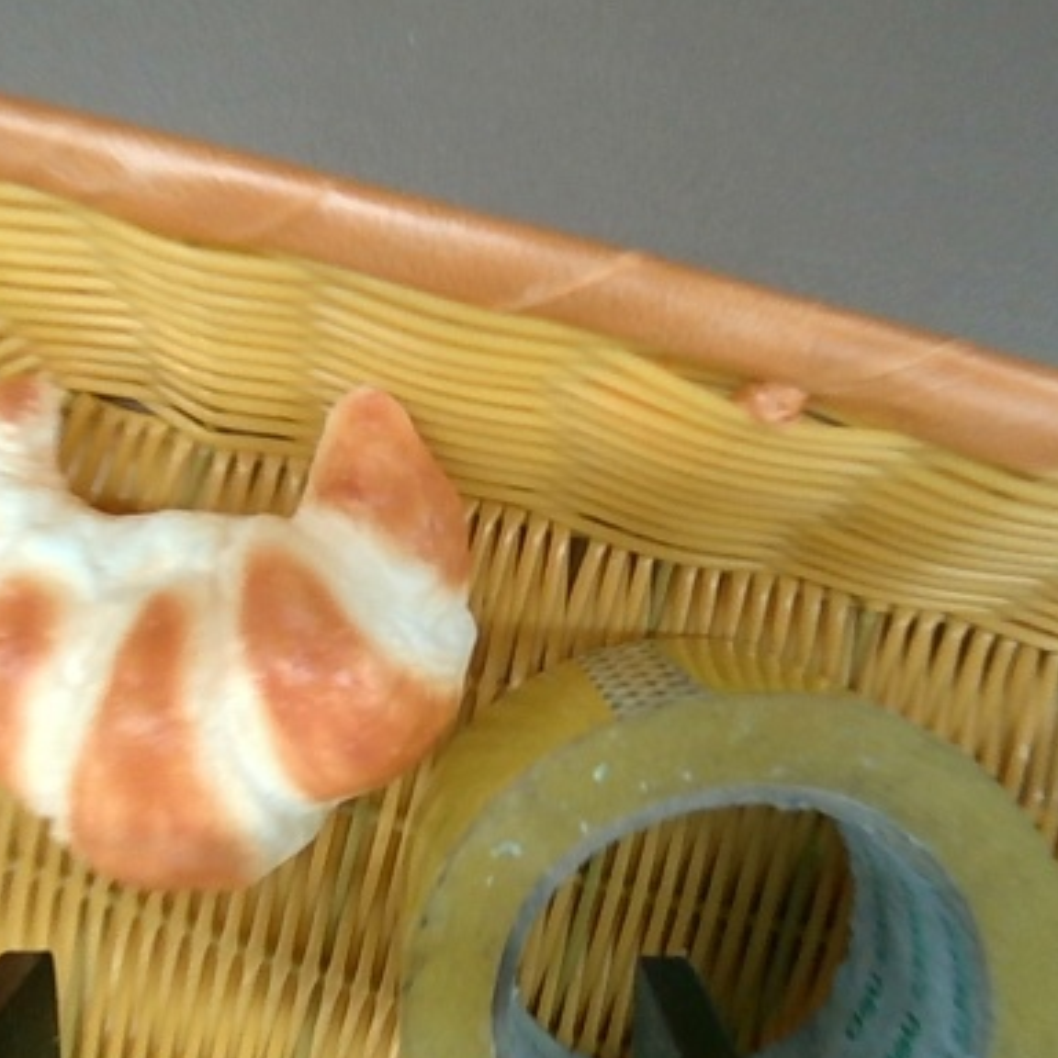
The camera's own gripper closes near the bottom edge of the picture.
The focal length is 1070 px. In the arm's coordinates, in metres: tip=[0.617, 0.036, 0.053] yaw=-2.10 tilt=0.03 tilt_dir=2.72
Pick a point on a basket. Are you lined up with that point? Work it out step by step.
Basket: at (1023, 555)
Spot straight below the gripper: (359, 899)
Offset right in the picture ≈ 0.112 m
Offset up in the picture ≈ 0.070 m
Picture right, in the arm's axes = (cos(yaw), sin(yaw)) = (cos(-2.10), sin(-2.10)) = (-0.505, -0.863)
Picture up, in the arm's axes = (-sin(yaw), cos(yaw)) = (0.863, -0.505)
Move = offset right · picture right + offset up · picture up = 0.112 · (-0.505, -0.863) + 0.070 · (0.863, -0.505) = (0.004, -0.132) m
Goal = tip + move = (0.617, 0.036) + (0.004, -0.132) = (0.621, -0.096) m
Length of the move = √(0.004² + (-0.132)²) = 0.132 m
Lined up (within 0.02 m)? 0.132 ≥ 0.02, so no
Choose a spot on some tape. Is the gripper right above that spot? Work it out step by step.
Tape: at (949, 1026)
Spot straight below the gripper: (359, 899)
Offset right in the picture ≈ 0.102 m
Offset up in the picture ≈ -0.010 m
Picture right, in the arm's axes = (cos(yaw), sin(yaw)) = (cos(-2.10), sin(-2.10)) = (-0.505, -0.863)
Picture up, in the arm's axes = (-sin(yaw), cos(yaw)) = (0.863, -0.505)
Move = offset right · picture right + offset up · picture up = 0.102 · (-0.505, -0.863) + (-0.010) · (0.863, -0.505) = (-0.060, -0.083) m
Goal = tip + move = (0.617, 0.036) + (-0.060, -0.083) = (0.557, -0.047) m
Length of the move = √((-0.060)² + (-0.083)²) = 0.102 m
Lined up (within 0.02 m)? 0.102 ≥ 0.02, so no
